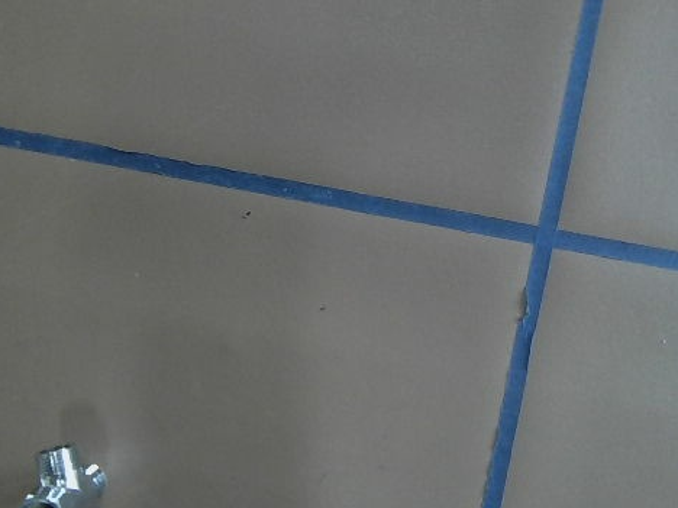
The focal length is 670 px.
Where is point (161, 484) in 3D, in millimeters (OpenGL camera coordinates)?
(-97, -126, -364)

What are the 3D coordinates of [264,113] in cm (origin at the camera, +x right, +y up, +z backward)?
(-4.0, 7.5, -36.3)

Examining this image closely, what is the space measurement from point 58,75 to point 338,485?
0.882ft

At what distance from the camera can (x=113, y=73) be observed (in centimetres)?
36.5

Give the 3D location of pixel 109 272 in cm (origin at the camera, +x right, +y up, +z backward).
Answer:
(-12.5, -1.0, -36.5)

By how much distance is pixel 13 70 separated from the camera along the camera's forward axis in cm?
36.7

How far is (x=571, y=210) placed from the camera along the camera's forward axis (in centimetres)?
35.7

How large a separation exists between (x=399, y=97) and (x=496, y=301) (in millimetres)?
121

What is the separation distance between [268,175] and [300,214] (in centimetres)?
2.7

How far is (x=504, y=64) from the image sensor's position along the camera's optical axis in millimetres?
358

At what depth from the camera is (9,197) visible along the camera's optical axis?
36.7 cm

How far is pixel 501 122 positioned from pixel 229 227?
156mm

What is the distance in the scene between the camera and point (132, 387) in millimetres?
365

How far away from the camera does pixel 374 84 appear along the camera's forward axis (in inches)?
14.20

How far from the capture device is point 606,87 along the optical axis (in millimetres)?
357

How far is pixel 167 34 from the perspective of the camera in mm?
364

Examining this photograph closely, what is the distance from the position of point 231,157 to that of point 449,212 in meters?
0.121

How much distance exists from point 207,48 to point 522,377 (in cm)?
24.4
